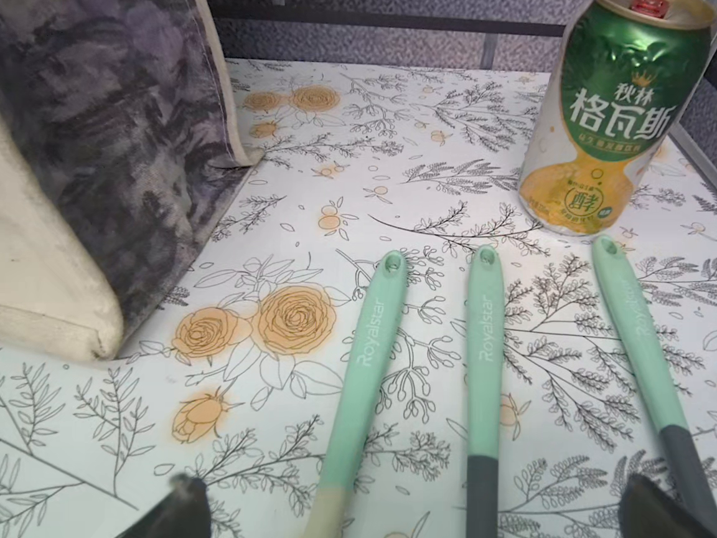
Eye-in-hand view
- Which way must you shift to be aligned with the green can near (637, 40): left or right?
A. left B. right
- B
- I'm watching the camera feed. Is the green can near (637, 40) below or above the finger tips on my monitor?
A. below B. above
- B
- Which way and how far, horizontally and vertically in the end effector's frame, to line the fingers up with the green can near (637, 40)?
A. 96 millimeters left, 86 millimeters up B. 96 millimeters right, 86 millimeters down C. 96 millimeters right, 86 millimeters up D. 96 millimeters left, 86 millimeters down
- C
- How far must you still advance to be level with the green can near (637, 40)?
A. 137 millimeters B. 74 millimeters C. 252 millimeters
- A
